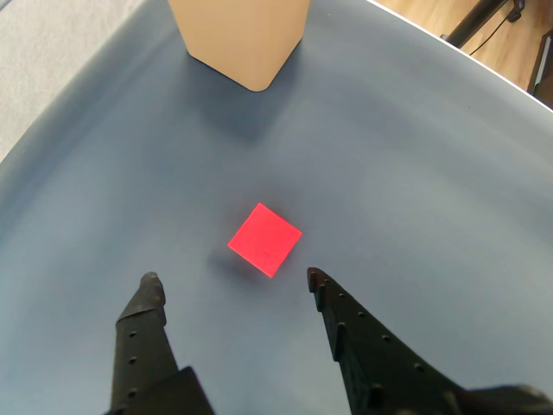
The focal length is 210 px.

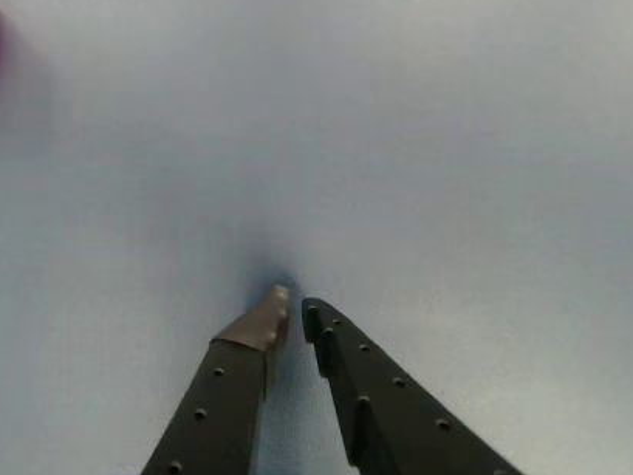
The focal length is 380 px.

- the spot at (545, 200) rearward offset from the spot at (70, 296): 3.5 centimetres
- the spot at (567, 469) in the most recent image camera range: 17.1 centimetres
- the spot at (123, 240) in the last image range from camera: 14.2 centimetres
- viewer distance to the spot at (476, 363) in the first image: 17.3 centimetres
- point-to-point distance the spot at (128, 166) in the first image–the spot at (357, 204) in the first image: 20.1 centimetres
